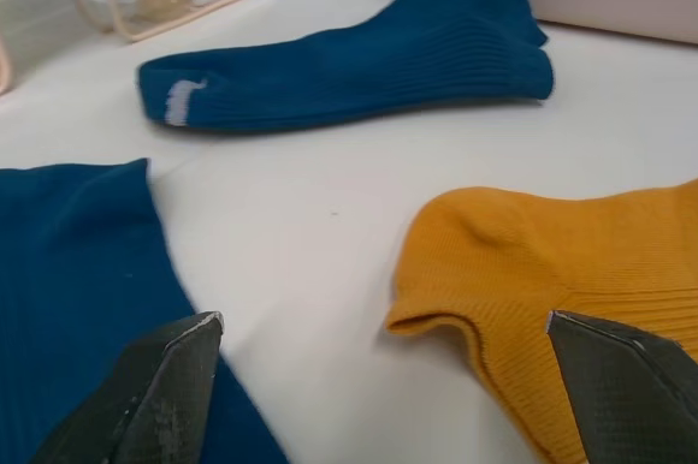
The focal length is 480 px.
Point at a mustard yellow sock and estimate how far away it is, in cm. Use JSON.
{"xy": [492, 257], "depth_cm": 14.6}
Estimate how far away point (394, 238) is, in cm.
16.4
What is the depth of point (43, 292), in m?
0.145
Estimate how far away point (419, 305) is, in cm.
13.0
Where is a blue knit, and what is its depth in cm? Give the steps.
Pixel: (436, 47)
Endpoints: (140, 86), (544, 37)
Span in pixels = √((544 - 140)² + (86 - 37)²) = 407 px
Real span ≈ 19.9 cm
Distance = focal length × real span / span in pixels = 480 × 19.9 / 407 = 23.5 cm
